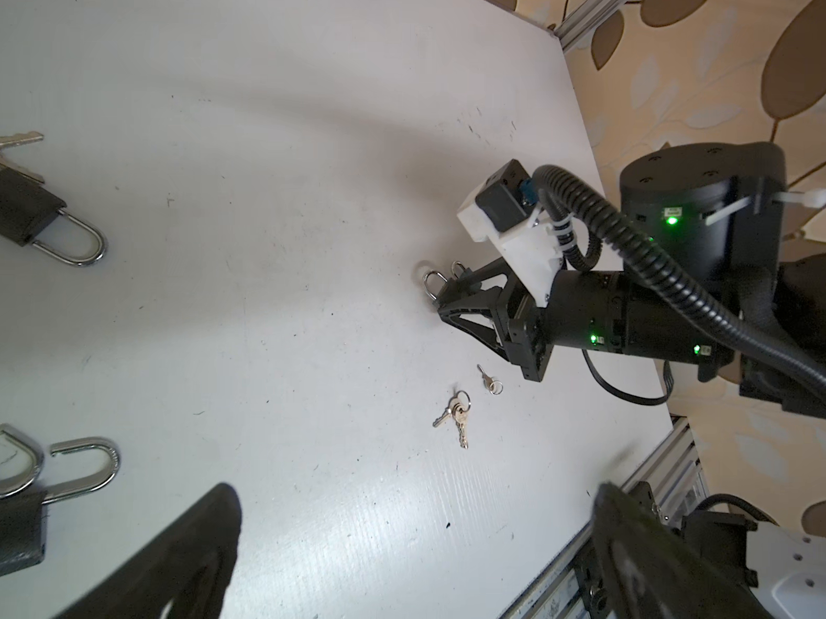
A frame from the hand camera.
Along the tool axis, the black padlock at (x=8, y=203) sits beyond the tool tip by 13.7 centimetres.
